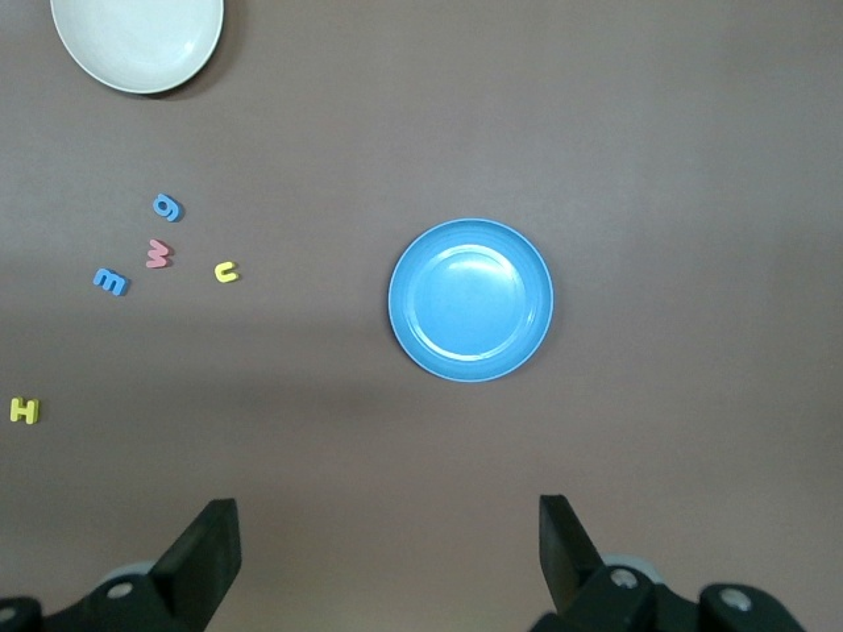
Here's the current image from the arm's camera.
Q1. Depth reading at the blue plate? Measure in centimetres. Digits only.
A1. 62.6

Q2. width of the blue plate? Measure in centimetres. Digits only.
A2. 19.6

